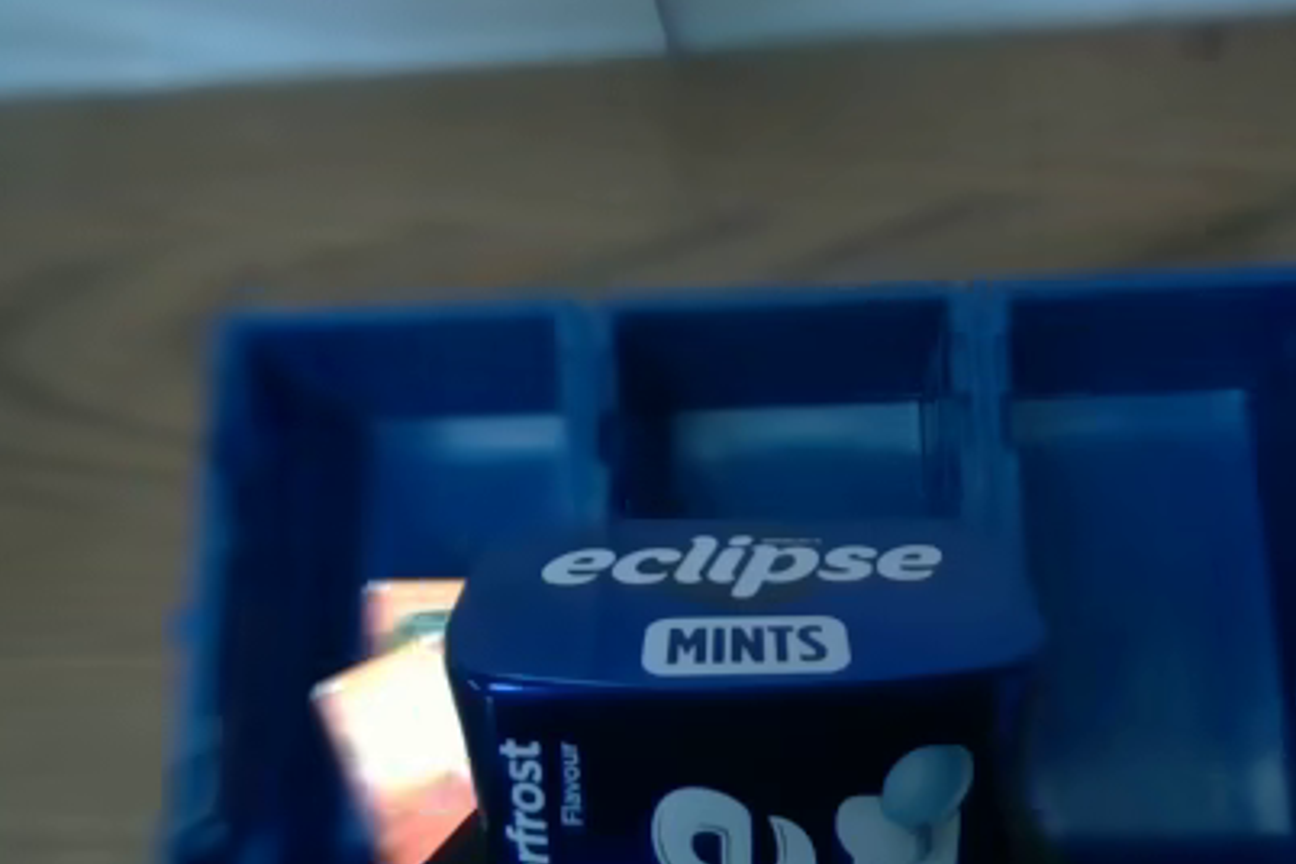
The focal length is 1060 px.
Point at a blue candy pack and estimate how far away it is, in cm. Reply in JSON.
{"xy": [739, 685], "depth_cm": 6.1}
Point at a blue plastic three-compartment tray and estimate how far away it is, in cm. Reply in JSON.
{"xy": [1142, 417], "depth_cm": 32.7}
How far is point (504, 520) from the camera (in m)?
0.332
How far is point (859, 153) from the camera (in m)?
0.361
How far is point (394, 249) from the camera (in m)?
0.366
